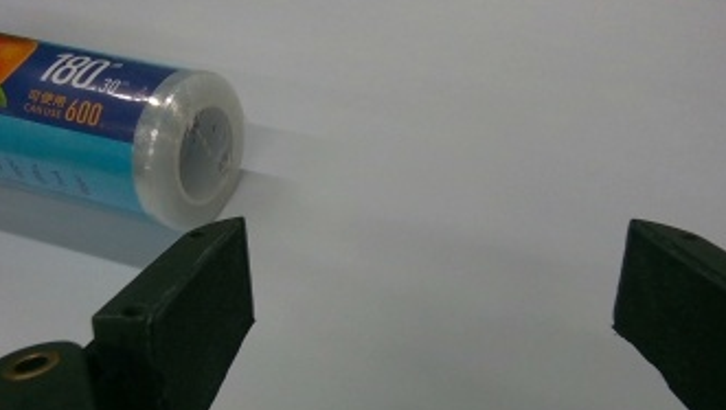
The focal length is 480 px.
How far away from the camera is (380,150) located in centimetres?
22.2

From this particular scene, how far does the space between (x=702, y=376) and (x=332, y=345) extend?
105mm

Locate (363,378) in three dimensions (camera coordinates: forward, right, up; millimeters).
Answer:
(147, 0, -54)

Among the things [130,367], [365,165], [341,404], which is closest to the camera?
[130,367]

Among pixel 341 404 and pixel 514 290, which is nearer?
pixel 341 404

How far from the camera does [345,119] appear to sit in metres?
0.24

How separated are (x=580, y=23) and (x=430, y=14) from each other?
101 mm

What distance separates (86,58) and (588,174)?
0.668ft

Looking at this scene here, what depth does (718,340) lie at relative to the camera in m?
0.07

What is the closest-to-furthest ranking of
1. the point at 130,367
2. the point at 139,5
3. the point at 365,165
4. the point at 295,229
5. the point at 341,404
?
the point at 130,367 → the point at 341,404 → the point at 295,229 → the point at 365,165 → the point at 139,5

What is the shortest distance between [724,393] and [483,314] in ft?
0.30

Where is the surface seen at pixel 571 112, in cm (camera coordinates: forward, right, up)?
(24.3, 10.9, 4.8)

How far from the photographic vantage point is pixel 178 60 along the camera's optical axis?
0.905 ft

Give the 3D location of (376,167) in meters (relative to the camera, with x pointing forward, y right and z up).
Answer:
(0.214, 0.006, 0.017)

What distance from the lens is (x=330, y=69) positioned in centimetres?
27.0

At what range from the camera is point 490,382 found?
14.5cm

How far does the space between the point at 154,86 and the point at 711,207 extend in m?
0.22

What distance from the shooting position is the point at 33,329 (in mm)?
160

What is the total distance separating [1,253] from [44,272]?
2.2 centimetres

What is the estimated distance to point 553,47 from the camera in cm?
29.1

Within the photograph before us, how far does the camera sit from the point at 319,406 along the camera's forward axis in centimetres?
14.1

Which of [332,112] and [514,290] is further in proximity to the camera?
[332,112]
